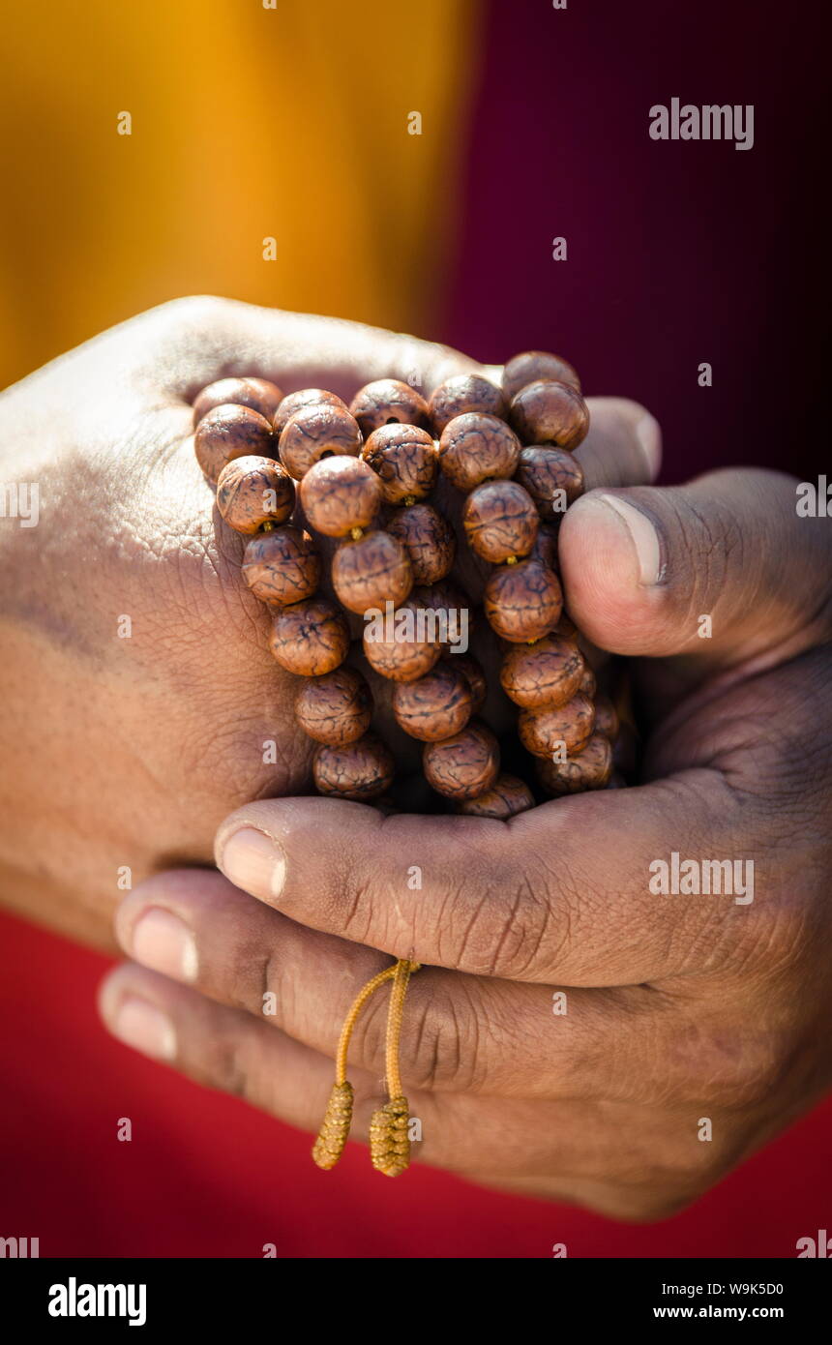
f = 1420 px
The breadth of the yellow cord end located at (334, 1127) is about 0.6 centimeters.
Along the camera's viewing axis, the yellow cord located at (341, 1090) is 30.1 centimeters out.
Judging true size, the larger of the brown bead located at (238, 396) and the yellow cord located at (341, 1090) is the yellow cord.
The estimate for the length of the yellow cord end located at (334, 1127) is 1.9 centimeters.
